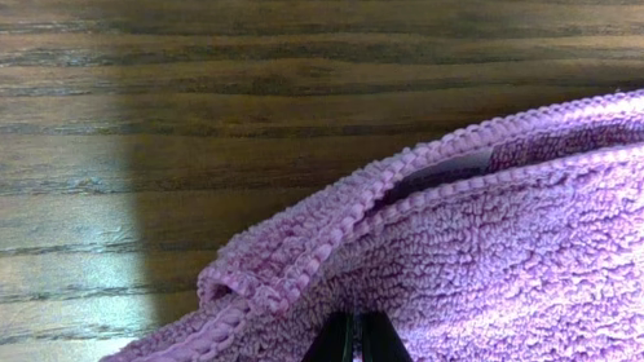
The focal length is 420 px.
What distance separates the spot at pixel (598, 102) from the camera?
84 mm.
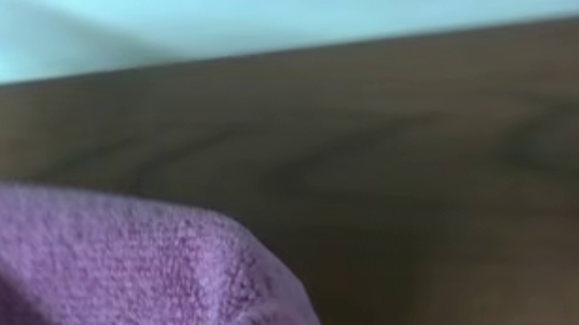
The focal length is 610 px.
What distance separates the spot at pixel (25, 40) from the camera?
491 mm.
